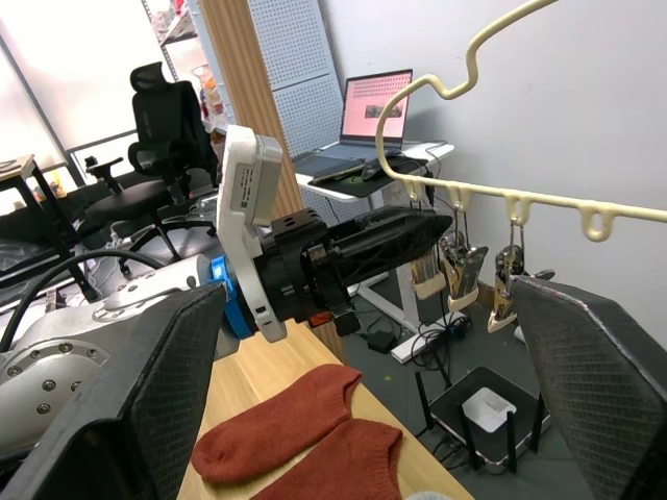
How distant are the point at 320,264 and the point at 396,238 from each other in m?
0.047

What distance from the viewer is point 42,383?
0.203m

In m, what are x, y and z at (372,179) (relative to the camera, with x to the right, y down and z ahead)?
(0.108, -0.180, 1.104)

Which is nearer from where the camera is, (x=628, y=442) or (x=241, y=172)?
(x=628, y=442)

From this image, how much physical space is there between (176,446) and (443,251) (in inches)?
7.92

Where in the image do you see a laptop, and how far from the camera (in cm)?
(365, 116), 138.7 cm

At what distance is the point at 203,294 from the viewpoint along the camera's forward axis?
9.4 cm

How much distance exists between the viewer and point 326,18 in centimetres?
159.7

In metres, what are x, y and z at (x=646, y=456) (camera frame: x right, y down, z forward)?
(0.048, 0.032, 0.061)

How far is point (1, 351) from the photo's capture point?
0.701 ft

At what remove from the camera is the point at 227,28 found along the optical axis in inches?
15.97

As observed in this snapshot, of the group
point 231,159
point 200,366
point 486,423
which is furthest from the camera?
point 486,423

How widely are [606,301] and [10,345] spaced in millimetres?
274

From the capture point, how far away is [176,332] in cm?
7.5

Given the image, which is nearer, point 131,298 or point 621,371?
point 621,371

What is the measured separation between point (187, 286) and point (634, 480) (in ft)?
0.679

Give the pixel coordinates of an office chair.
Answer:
(157, 116)

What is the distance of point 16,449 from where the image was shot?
0.677 ft

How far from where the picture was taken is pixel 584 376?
75 millimetres
